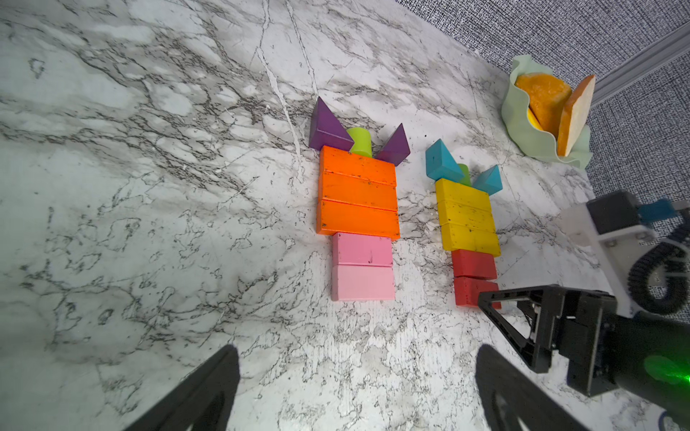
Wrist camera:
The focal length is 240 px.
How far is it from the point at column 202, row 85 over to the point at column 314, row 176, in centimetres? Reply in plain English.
The estimated distance from the point at column 314, row 176 to the point at column 202, row 85 is 13.0 centimetres.
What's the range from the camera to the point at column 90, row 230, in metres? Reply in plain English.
Looking through the camera, the point at column 90, row 230 is about 0.162 metres away.
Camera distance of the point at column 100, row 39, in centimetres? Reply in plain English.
The estimated depth of the point at column 100, row 39 from the camera is 19.9 centimetres.
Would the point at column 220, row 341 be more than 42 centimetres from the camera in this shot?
no
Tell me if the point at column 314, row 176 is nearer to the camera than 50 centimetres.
yes
